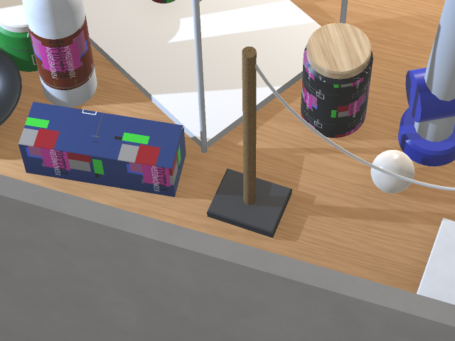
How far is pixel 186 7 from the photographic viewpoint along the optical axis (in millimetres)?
1841

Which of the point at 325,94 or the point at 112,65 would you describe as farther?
the point at 112,65

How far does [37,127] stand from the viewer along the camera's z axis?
1665mm

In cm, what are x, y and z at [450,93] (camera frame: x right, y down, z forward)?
(27.6, -9.6, 158.8)

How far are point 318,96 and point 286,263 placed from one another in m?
0.583

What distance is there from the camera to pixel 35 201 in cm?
114.6

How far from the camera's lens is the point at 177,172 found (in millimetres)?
1675

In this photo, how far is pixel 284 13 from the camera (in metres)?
1.832

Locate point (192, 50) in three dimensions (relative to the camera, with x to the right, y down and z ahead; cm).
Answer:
(-4.9, -16.8, 179.8)

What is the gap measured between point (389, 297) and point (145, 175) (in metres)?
0.624

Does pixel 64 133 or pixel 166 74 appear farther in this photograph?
pixel 166 74

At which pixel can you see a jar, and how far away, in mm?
(336, 79), 1624 mm

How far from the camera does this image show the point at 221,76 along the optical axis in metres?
1.773

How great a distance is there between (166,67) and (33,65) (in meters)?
0.185

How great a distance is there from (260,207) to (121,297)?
0.443 metres

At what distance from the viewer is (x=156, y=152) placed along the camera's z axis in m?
1.641

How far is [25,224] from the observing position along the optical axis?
3.886ft

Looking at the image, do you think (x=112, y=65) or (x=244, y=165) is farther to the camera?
(x=112, y=65)

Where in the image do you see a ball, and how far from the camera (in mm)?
(395, 165), 1641 mm
